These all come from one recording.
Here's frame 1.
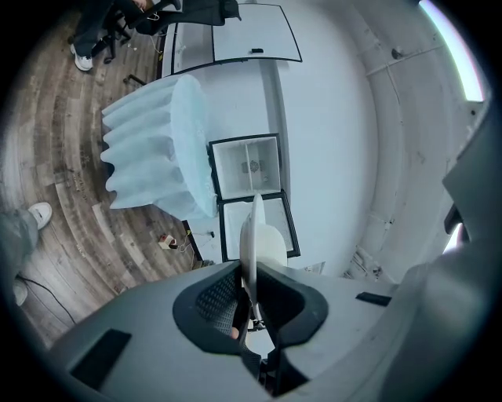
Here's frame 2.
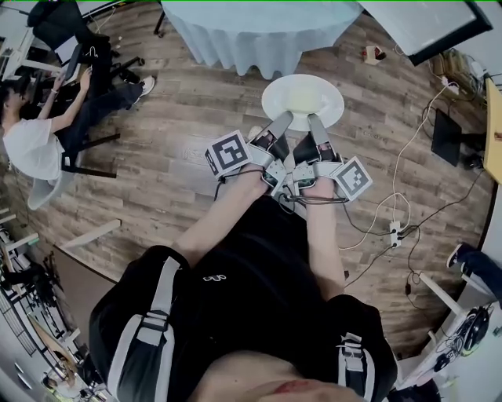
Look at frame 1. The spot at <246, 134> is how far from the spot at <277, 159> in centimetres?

66.8 cm

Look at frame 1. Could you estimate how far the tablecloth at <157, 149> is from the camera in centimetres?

33.0 cm

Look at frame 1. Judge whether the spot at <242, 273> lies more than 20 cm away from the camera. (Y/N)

N

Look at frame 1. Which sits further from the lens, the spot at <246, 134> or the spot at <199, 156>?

the spot at <246, 134>

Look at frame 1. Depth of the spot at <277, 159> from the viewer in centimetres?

73.9 cm

